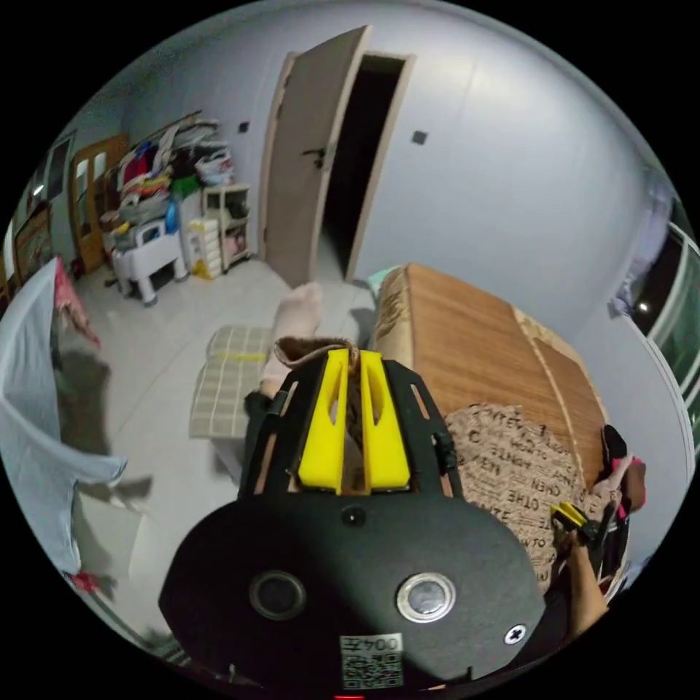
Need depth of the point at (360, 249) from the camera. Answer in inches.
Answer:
About 81.6 in.
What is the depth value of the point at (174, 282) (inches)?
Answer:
About 67.9 in.
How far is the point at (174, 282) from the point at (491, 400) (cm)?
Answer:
About 294.9 cm.
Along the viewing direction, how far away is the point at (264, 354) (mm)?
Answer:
About 612 mm.
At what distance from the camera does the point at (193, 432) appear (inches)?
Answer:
About 15.5 in.
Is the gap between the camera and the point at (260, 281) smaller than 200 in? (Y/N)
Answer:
Y.
